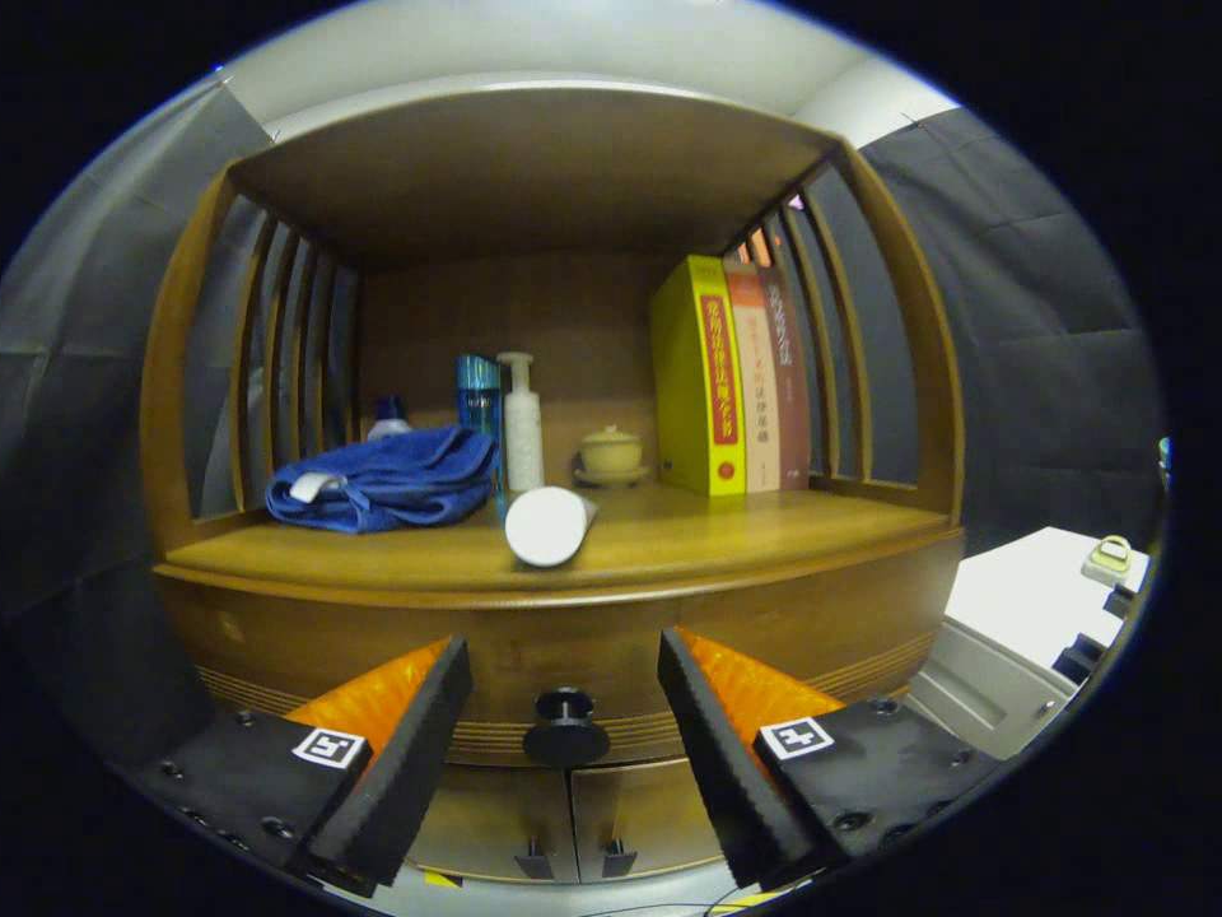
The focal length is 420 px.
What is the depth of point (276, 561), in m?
0.21
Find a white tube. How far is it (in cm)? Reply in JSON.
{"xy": [547, 525], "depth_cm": 20.0}
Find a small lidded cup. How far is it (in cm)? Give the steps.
Pixel: (612, 452)
Opposite edges: (577, 457), (643, 454)
Size in pixels = sqrt((643 - 577)^2 + (457 - 454)^2) = 66 px
Real size: about 7.7 cm
Distance = focal length * real size / size in pixels = 420 * 7.7 / 66 = 49.0 cm
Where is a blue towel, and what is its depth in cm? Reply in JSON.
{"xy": [386, 482], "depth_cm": 28.8}
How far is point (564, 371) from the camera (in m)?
0.54
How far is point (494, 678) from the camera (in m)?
0.18
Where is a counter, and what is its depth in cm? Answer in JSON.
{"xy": [755, 535], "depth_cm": 23.0}
